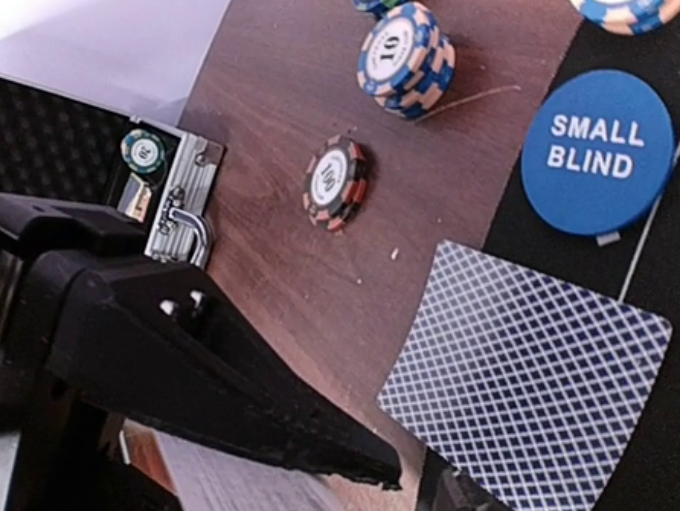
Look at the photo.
Ignoring sideways offset, the blue-checked paper card deck at x=522, y=377 is ahead of the fingertips along the tool axis by 4.3 centimeters.
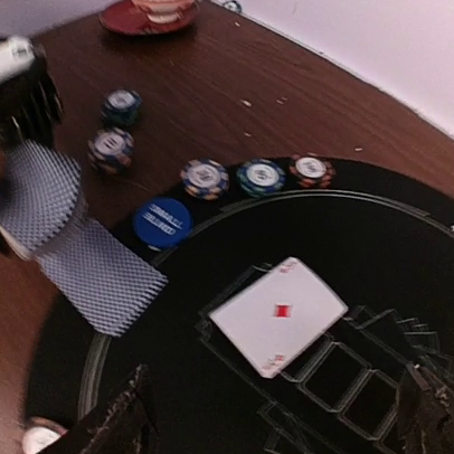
Ignoring sideways offset, the card at x=286, y=309 is ahead of the fingertips along the tool axis by 15.5 centimeters.
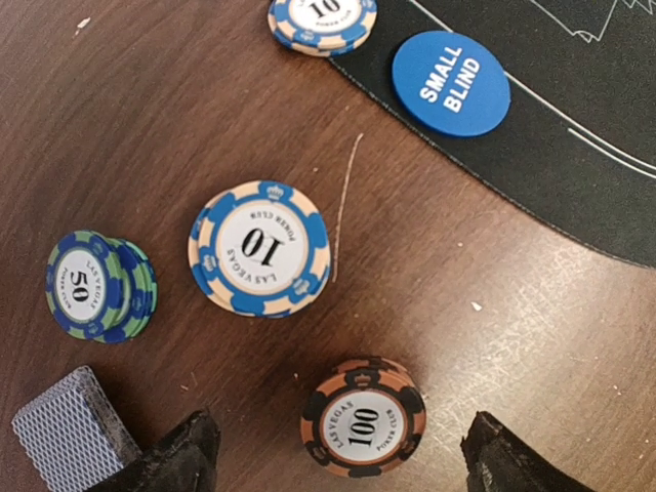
Ignoring sideways offset, the blue button at x=449, y=81 is ahead of the fingertips along the tool axis by 7.1 centimeters.
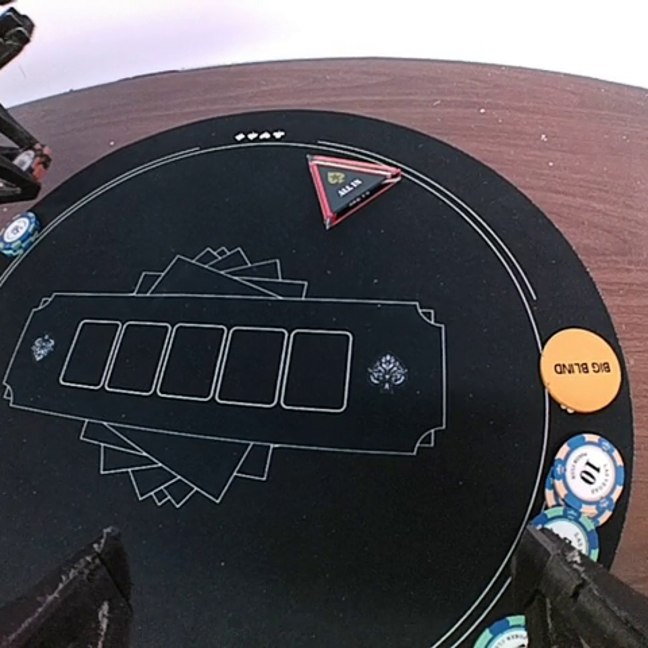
Ignoring sideways offset, the orange big blind button at x=579, y=367 is ahead of the fingertips along the tool axis by 12.8 centimeters.
